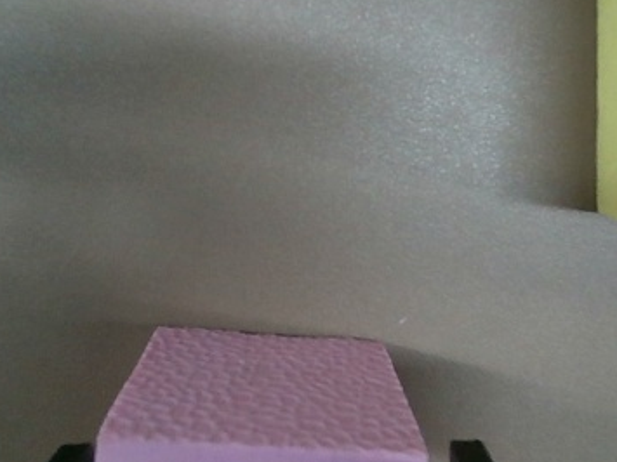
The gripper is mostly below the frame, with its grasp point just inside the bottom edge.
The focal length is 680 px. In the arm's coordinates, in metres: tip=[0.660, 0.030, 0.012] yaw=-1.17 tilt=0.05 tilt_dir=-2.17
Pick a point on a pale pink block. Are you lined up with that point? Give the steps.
Pale pink block: pixel (258, 447)
Spot straight below the gripper: (274, 457)
Error right in the picture ≈ -0.001 m
Error up in the picture ≈ 0.025 m
Picture right, in the arm's axes = (cos(yaw), sin(yaw)) = (cos(-1.17), sin(-1.17)) = (0.390, -0.921)
Picture up, in the arm's axes = (-sin(yaw), cos(yaw)) = (0.921, 0.390)
Move = error right · picture right + error up · picture up = -0.001 · (0.390, -0.921) + 0.025 · (0.921, 0.390) = (0.023, 0.011) m
Goal = tip + move = (0.660, 0.030) + (0.023, 0.011) = (0.683, 0.041) m
Length of the move = √(0.023² + 0.011²) = 0.025 m
Lined up (within 0.02 m)? 0.025 ≥ 0.02, so no
